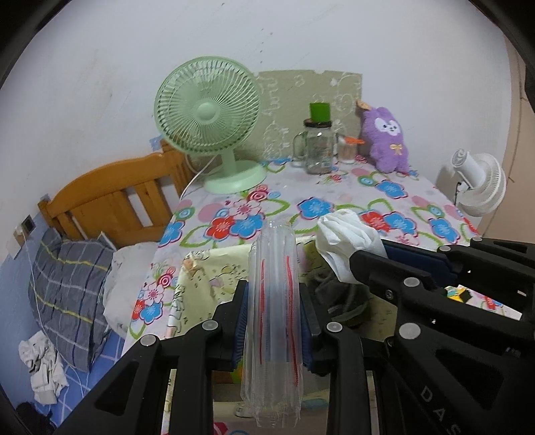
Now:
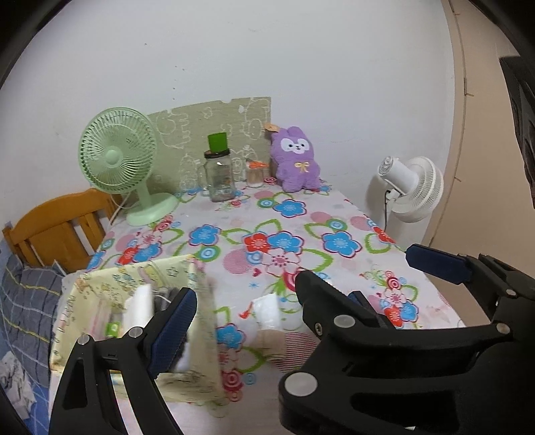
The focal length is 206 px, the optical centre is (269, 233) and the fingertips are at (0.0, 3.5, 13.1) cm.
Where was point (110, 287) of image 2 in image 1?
[239, 269]
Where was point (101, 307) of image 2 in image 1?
[215, 296]
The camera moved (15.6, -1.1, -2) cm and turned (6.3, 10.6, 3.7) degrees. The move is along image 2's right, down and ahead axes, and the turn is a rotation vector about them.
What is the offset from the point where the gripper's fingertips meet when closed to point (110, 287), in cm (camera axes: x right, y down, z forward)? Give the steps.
In image 1: (239, 269)
Lens distortion: too large to triangulate
Depth ≈ 21.8 cm
Right of the camera ≈ -22.3 cm
Down from the camera ≈ 7.5 cm
Offset = (right, down, depth) - fingertips = (-22.3, 7.5, 21.8) - (0.0, 3.5, 13.1) = (-22.3, 4.0, 8.7) cm
Is that point where the fingertips would close? no
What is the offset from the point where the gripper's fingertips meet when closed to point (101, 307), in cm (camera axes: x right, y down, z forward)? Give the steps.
In image 1: (215, 296)
Lens distortion: too large to triangulate
Depth ≈ 21.0 cm
Right of the camera ≈ -24.3 cm
Down from the camera ≈ 10.7 cm
Offset = (right, down, depth) - fingertips = (-24.3, 10.7, 21.0) - (0.0, 3.5, 13.1) = (-24.3, 7.2, 7.9) cm
Is that point where the fingertips would close? no
